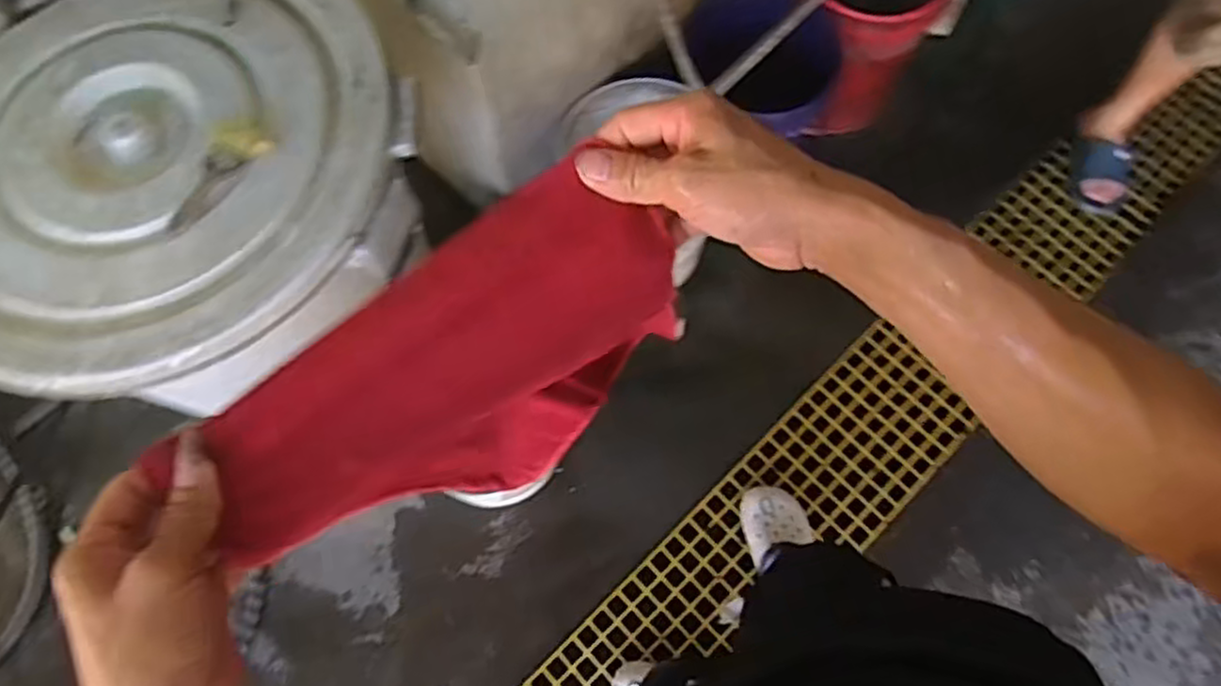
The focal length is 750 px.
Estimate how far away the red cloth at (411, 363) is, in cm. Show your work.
Edges: (224, 560), (669, 222)
Actual size ≈ 39.4 cm
Size in the image = √((669 - 224)² + (560 - 222)²) = 559 px
Distance from the camera = focal length × actual size / size in the image = 750 × 39.4 / 559 = 52.9 cm
